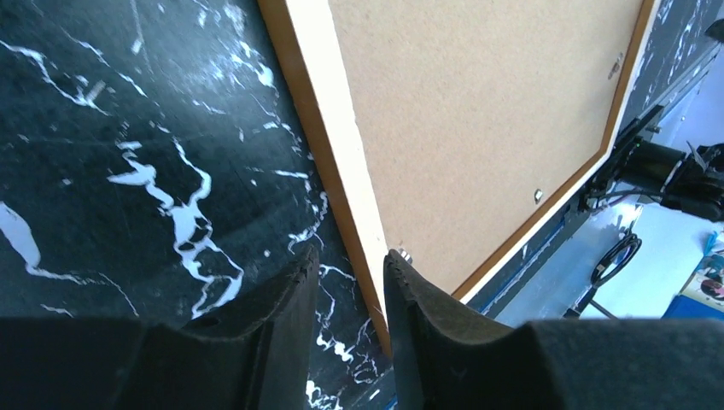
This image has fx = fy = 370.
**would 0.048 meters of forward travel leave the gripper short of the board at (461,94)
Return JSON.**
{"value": true}

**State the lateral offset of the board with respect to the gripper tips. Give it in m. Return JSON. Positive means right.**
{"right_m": 0.061}

